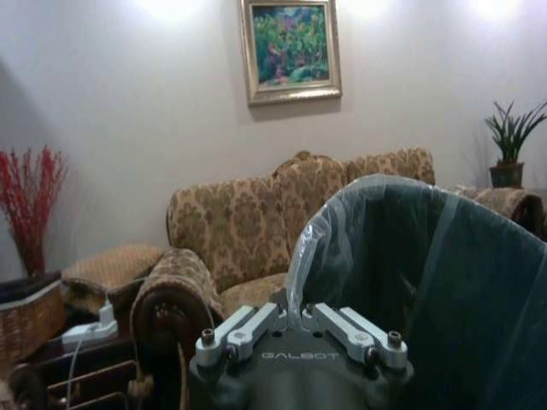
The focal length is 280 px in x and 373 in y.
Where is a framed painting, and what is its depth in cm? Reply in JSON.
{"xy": [291, 47], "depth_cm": 221.1}
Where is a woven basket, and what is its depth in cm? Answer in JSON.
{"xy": [26, 320], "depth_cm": 113.9}
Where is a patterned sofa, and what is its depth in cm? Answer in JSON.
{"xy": [248, 225], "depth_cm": 182.9}
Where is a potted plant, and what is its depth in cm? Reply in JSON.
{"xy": [511, 145], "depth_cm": 250.3}
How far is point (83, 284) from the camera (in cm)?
142.2
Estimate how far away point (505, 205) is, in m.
1.615
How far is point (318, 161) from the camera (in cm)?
204.6
